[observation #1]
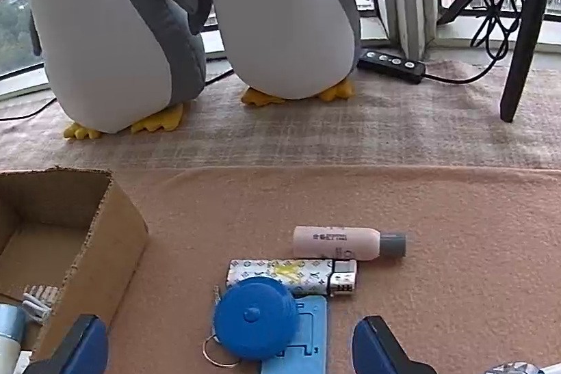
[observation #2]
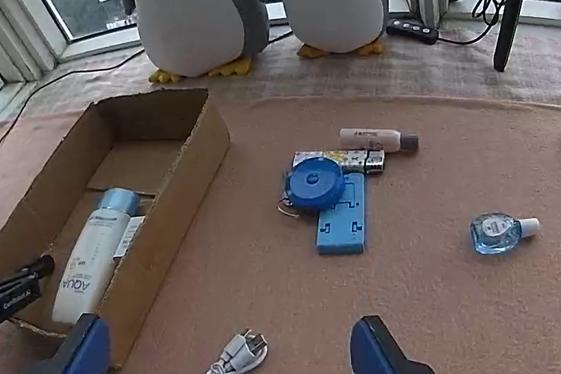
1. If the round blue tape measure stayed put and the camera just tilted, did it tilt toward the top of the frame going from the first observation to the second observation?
No.
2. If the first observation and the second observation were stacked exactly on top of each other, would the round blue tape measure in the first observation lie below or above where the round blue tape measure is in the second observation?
Below.
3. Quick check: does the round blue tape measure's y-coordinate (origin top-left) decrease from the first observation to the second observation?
Yes.
